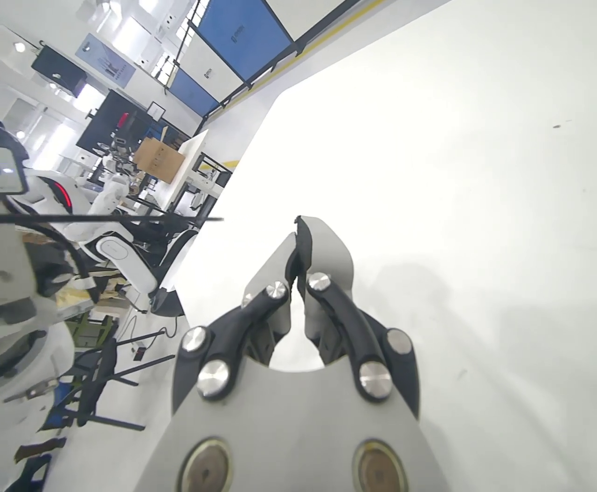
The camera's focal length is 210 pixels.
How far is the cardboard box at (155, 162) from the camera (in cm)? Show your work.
Physical size: about 22.2 cm
Edges: (149, 174), (165, 145)
Size in pixels = sqrt((165 - 149)^2 + (174 - 145)^2) = 33 px
Depth = focal length * physical size / size in pixels = 210 * 22.2 / 33 = 141.3 cm
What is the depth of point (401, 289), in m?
0.172
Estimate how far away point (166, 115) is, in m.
4.280
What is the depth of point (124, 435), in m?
1.876
